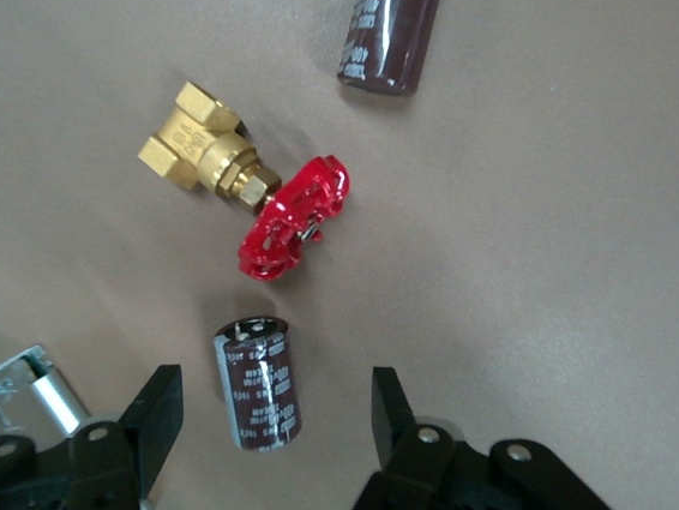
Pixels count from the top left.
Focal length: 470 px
Q1. How wide does the electrolytic capacitor measure? Report lengths in centimeters. Round it.
A1. About 3 centimetres.

Q2. How long would the electrolytic capacitor be if I held it up to a ruler? Report lengths in centimeters. Round it.
A2. About 5 centimetres.

